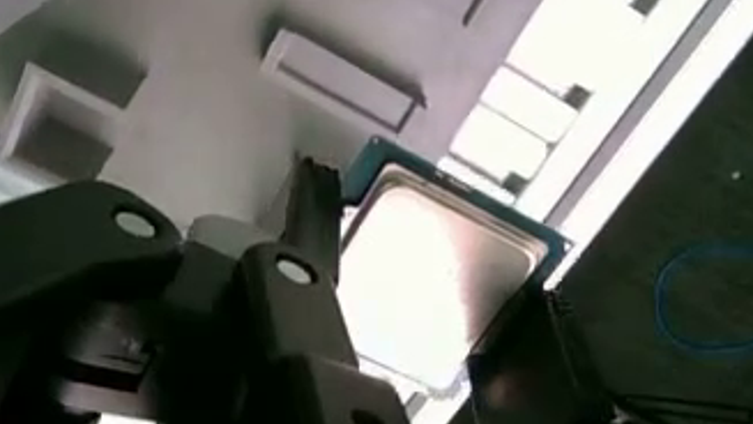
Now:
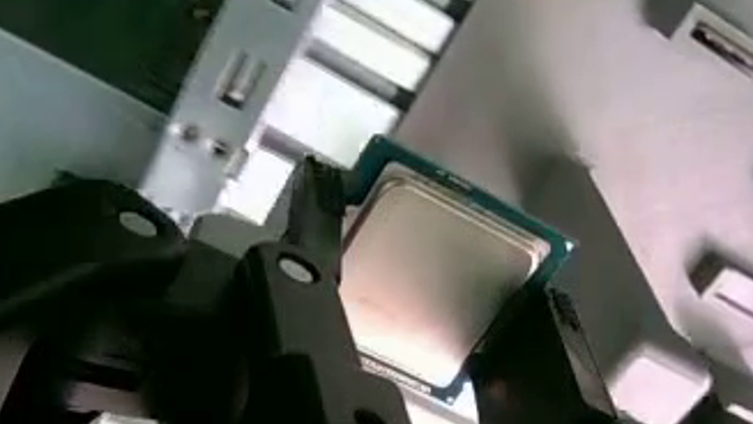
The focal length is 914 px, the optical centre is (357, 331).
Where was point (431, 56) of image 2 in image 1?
out of view
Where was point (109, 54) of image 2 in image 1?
out of view
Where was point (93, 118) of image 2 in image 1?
out of view
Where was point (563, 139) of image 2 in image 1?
out of view
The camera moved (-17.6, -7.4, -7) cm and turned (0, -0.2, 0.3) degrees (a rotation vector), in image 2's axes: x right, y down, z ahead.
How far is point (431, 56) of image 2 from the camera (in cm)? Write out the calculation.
Same point in image 1: out of view, so can't triangulate
Depth ≈ 34.7 cm
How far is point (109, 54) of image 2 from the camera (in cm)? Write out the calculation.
Same point in image 1: out of view, so can't triangulate
Depth ≈ 20.7 cm
